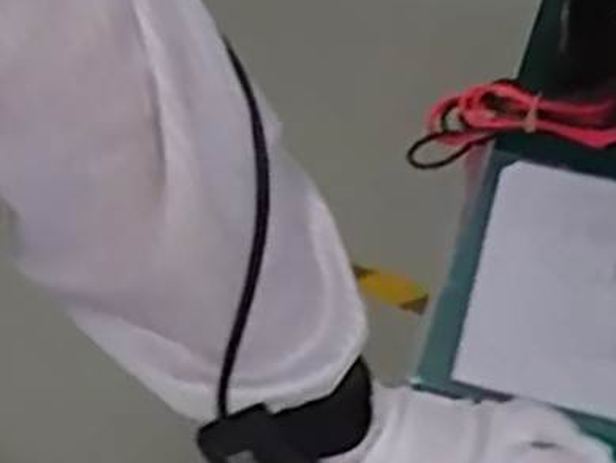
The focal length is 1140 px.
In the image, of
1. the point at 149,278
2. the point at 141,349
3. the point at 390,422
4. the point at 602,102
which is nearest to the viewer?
the point at 149,278

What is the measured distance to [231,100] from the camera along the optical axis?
410 mm

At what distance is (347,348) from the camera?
50.4 cm

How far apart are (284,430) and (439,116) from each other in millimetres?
276

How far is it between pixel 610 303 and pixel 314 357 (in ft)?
0.739

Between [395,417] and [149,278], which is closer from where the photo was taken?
[149,278]

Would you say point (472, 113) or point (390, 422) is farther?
point (472, 113)

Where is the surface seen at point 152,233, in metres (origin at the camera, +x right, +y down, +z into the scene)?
(-0.054, 0.001, 0.402)

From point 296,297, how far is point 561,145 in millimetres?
253

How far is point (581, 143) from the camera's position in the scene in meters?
0.676

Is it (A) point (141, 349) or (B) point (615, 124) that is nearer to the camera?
(A) point (141, 349)

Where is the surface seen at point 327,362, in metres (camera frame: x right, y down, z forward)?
(0.008, 0.057, 0.501)

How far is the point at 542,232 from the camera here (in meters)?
0.674

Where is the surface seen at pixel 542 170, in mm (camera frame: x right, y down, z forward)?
(142, -37, 684)

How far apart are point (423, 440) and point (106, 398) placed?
3.089 feet

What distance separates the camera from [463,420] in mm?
573

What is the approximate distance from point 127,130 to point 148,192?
0.024 metres

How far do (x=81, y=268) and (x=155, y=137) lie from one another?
0.200ft

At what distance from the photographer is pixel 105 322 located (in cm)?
47.6

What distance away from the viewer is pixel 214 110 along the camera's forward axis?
40.3 cm

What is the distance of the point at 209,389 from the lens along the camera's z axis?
0.478m

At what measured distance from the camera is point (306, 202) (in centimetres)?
50.2

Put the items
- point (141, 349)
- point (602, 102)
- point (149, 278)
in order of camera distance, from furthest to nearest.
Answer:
point (602, 102) > point (141, 349) > point (149, 278)
